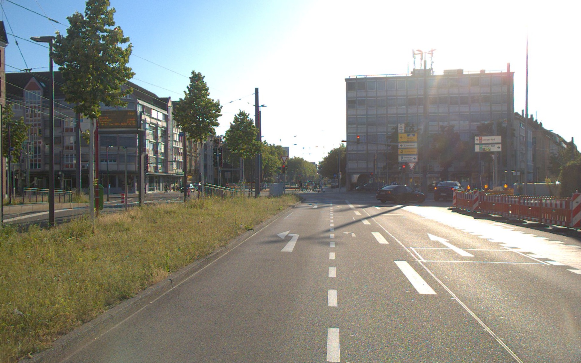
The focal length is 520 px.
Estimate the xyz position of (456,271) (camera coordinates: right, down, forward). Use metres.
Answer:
(3.00, 1.55, 9.29)

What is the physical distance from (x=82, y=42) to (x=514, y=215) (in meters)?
18.8

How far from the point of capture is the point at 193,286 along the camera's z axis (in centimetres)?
762

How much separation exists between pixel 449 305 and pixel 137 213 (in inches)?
451

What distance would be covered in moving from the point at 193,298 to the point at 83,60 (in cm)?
661

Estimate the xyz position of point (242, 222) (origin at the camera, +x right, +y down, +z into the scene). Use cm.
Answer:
(-146, 119, 1569)

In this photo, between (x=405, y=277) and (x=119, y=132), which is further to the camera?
(x=119, y=132)

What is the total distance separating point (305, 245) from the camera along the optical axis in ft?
41.5

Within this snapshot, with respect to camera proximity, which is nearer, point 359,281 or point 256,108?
point 359,281

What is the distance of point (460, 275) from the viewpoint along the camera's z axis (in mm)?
8708

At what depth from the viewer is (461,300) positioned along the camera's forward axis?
6790 mm

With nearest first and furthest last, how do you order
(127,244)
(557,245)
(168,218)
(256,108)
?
1. (127,244)
2. (557,245)
3. (168,218)
4. (256,108)

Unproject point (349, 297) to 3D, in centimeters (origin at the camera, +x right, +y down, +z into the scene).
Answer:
(79, 147, 689)

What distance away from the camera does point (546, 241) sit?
14.0 metres

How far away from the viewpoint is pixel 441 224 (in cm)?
1965

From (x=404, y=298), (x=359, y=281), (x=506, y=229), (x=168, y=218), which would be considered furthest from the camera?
(x=506, y=229)

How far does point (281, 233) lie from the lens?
15.4m

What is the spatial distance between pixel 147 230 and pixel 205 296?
6200 millimetres

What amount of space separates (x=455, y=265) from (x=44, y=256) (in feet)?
23.7

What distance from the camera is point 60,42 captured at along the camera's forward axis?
11448 mm

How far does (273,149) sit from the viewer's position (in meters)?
50.9

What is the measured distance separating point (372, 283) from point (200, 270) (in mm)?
2945

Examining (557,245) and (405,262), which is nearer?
(405,262)
